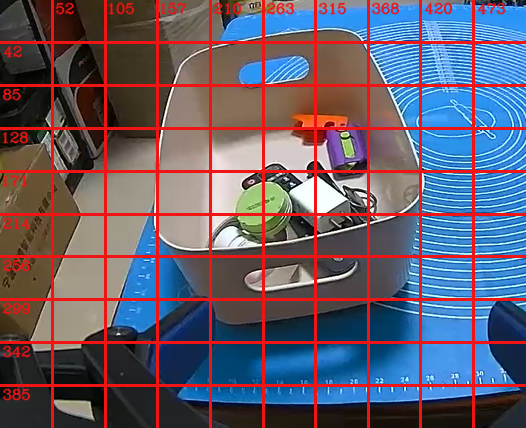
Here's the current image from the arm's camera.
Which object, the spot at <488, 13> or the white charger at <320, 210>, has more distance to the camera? the spot at <488, 13>
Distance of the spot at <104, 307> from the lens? 105.0 cm
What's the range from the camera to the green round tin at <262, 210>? 43.3 cm
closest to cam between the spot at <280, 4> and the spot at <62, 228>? the spot at <62, 228>
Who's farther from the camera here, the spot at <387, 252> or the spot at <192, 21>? the spot at <192, 21>
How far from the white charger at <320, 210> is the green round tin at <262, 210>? 5.0 cm
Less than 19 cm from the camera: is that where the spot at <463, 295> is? no
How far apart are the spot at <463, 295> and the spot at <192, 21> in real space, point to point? 112.7 cm
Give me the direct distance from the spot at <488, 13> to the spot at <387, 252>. 61.3 cm
